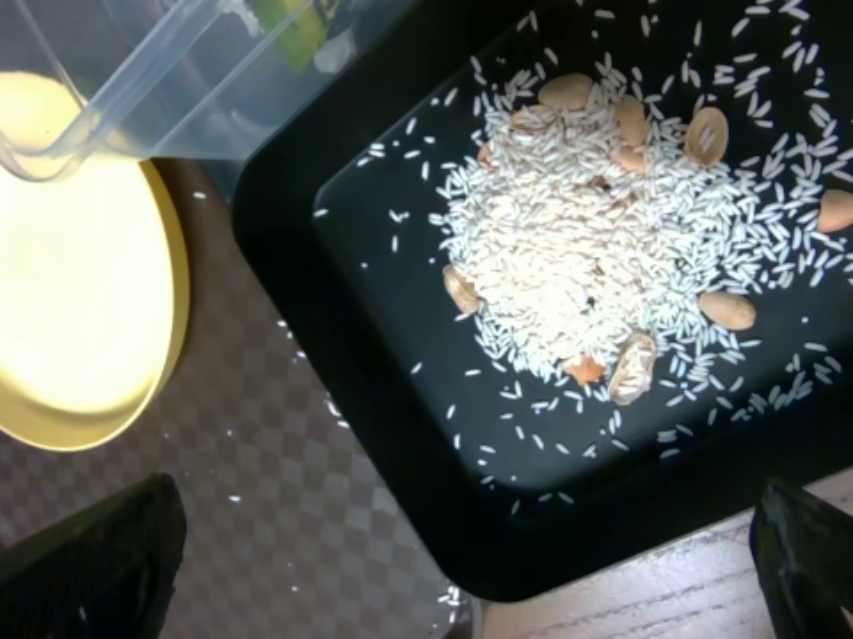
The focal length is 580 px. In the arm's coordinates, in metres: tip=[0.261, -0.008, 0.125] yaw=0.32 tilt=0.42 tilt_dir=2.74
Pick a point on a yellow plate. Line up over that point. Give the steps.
Yellow plate: at (45, 263)
Spot straight below the gripper: (574, 358)
Offset right in the image ≈ -0.278 m
Offset up in the image ≈ 0.029 m
Image right, in the arm's axes = (cos(yaw), sin(yaw)) = (cos(0.32), sin(0.32)) = (0.949, 0.315)
Image up, in the arm's axes = (-sin(yaw), cos(yaw)) = (-0.315, 0.949)
Move = offset right × image right + offset up × image up = -0.278 × (0.949, 0.315) + 0.029 × (-0.315, 0.949) = (-0.273, -0.060) m
Goal = tip + move = (0.261, -0.008) + (-0.273, -0.060) = (-0.012, -0.068) m
Length of the move = √((-0.273)² + (-0.060)²) = 0.280 m
Lined up already (within 0.02 m)? 0.280 ≥ 0.02, so no
